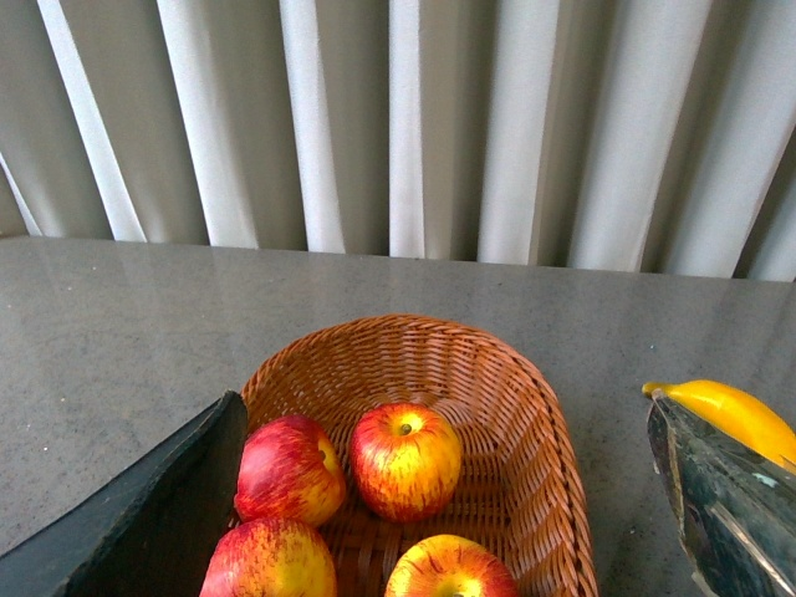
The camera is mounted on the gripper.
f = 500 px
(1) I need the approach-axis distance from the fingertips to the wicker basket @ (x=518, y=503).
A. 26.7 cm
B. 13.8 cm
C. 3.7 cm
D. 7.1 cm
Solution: B
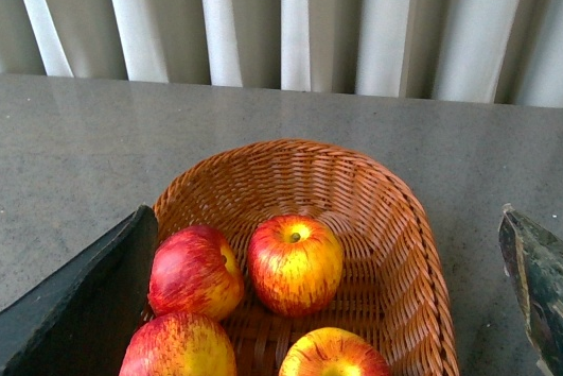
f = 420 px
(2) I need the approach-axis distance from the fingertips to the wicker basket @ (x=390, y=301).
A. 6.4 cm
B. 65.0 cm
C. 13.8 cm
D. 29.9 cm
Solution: C
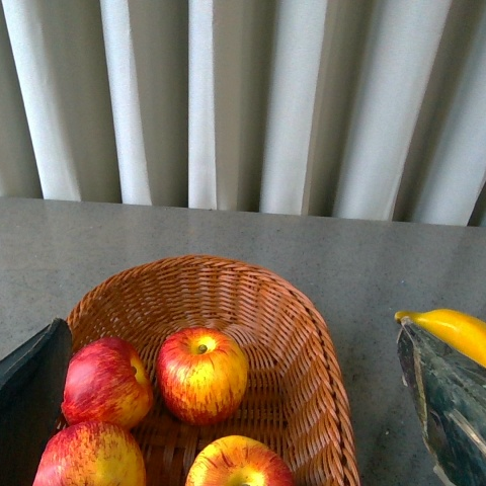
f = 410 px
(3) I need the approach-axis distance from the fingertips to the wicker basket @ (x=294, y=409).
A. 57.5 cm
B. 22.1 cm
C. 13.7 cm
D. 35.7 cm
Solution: C
